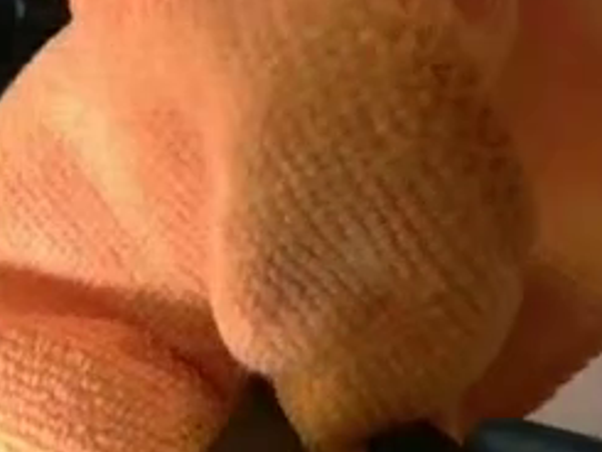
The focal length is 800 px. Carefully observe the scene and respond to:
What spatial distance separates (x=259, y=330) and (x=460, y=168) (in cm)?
2.7

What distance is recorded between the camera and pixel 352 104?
0.082 metres

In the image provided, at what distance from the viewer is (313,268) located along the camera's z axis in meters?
0.083

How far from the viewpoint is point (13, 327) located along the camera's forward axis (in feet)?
0.332

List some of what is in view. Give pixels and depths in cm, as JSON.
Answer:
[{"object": "cloth", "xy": [320, 197], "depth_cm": 8.2}]

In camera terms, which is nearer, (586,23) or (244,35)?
(244,35)

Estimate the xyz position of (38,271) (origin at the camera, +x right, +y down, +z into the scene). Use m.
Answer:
(-0.035, 0.006, 0.103)

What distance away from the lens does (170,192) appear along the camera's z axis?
9.3 cm

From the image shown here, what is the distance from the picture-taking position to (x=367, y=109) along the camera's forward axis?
8.2 centimetres

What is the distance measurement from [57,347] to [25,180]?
0.023 meters

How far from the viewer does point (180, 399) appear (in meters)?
0.096

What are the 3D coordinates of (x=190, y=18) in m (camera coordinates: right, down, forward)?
(-0.013, -0.024, 0.093)

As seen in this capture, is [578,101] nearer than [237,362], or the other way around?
[237,362]

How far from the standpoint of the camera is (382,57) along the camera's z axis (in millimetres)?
82

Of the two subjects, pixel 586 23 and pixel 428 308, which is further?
pixel 586 23

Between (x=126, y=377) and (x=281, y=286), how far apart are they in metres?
0.027

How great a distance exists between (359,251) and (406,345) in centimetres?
1.1

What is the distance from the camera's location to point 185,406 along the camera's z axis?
0.096 m
